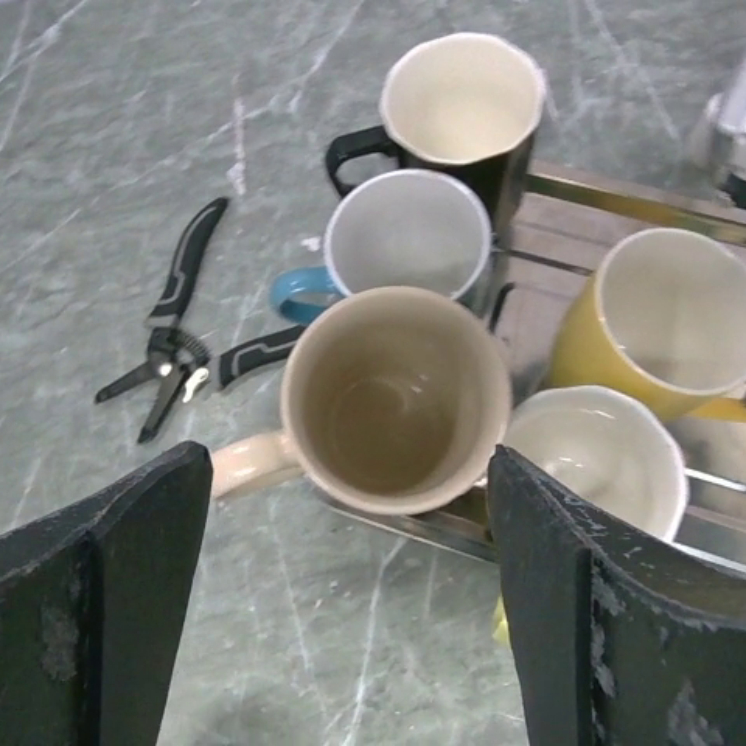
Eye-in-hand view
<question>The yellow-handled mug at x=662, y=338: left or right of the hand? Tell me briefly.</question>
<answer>To line up with the yellow-handled mug at x=662, y=338, the gripper must shift right.</answer>
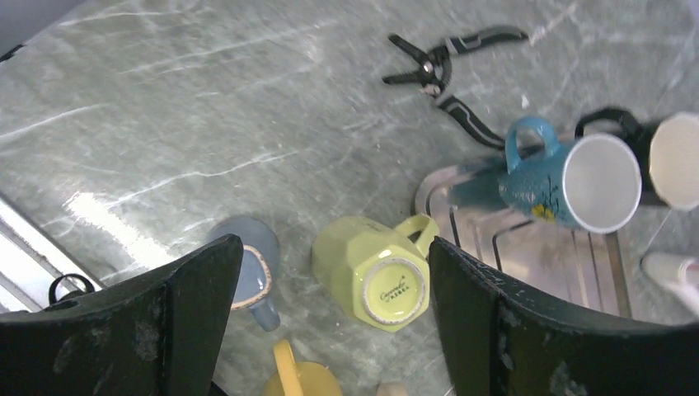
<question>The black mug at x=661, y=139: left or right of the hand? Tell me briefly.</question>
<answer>To line up with the black mug at x=661, y=139, the gripper must shift right.</answer>
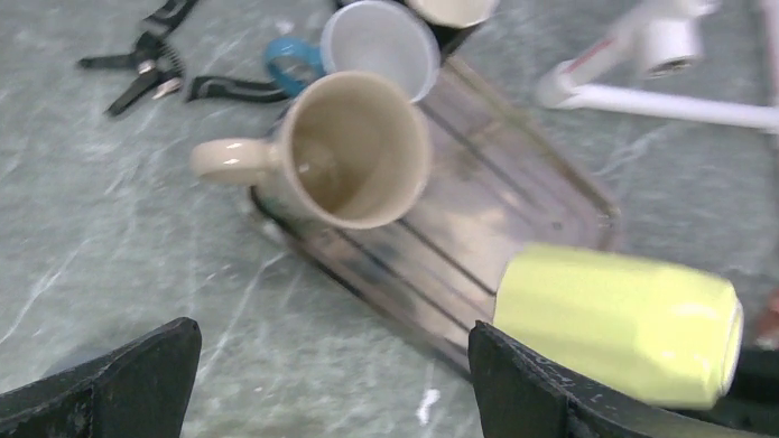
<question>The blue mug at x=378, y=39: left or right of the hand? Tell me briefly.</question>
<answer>To line up with the blue mug at x=378, y=39, the gripper must shift right.</answer>
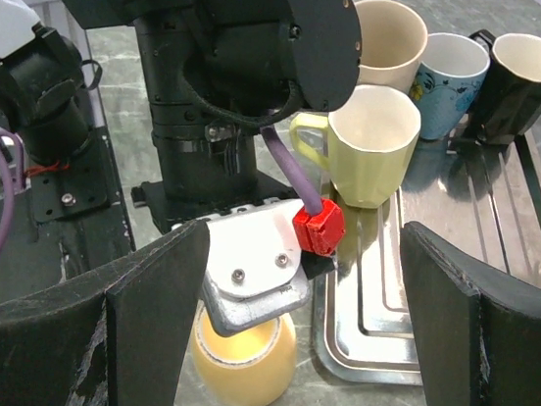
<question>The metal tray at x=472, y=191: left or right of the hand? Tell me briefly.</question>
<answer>To line up with the metal tray at x=472, y=191, the gripper must shift right.</answer>
